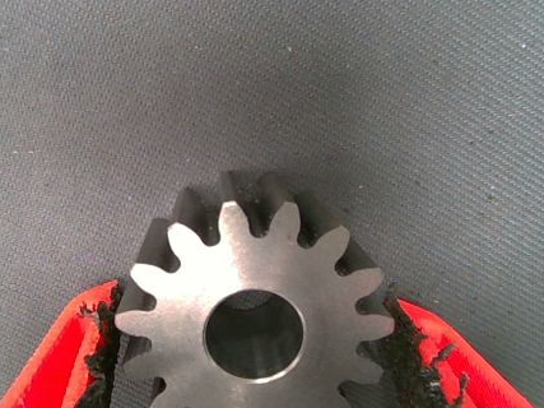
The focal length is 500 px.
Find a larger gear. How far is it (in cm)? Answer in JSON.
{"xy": [249, 327], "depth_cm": 9.0}
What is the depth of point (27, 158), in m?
0.097
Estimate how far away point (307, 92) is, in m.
0.095
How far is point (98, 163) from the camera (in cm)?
9.7
